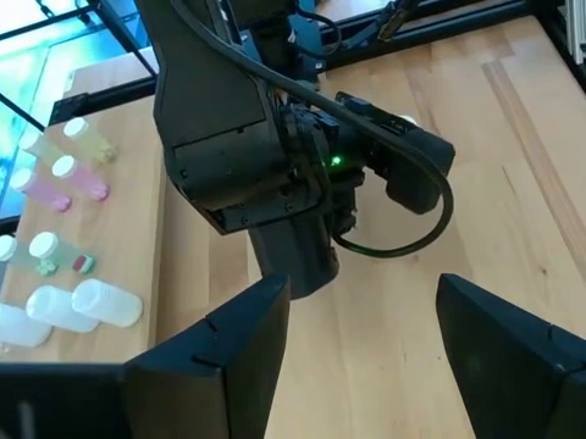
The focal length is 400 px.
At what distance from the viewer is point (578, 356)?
5.7 cm

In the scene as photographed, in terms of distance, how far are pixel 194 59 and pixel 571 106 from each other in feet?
1.426

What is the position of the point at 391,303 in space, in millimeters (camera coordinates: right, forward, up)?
(99, 389, -84)

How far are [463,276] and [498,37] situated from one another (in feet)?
1.131

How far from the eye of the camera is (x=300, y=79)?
1.837ft

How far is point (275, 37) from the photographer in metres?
0.526

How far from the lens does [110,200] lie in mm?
502

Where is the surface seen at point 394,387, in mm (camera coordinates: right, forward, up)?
(94, 353, -154)

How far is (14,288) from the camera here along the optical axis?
0.475 metres

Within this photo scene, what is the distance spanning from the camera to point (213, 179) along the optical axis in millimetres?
218

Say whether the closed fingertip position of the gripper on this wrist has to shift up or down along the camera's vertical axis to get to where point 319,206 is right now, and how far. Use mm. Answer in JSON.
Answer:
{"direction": "up", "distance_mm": 29}

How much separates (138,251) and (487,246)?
0.374 meters

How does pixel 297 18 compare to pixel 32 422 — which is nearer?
pixel 32 422

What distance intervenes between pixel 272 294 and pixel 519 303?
13.65 inches

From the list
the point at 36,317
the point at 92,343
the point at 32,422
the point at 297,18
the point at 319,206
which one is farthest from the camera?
the point at 297,18

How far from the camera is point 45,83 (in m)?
2.516

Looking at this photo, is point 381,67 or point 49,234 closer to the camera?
point 49,234

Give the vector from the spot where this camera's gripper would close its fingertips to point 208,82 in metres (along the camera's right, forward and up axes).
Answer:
(-0.063, 0.099, 0.090)

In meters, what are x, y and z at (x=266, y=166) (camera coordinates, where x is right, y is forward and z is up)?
(-0.014, 0.215, 0.029)

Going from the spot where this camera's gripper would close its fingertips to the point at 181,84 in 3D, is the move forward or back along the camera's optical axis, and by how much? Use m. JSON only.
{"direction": "forward", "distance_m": 0.101}

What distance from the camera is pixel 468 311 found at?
0.268 ft

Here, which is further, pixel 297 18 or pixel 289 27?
pixel 297 18

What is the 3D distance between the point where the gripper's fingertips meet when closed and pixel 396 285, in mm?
304

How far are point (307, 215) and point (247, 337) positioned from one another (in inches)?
8.00

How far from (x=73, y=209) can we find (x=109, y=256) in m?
0.099

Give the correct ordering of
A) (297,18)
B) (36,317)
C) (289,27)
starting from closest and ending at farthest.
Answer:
(36,317), (289,27), (297,18)

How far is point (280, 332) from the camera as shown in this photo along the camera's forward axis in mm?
94
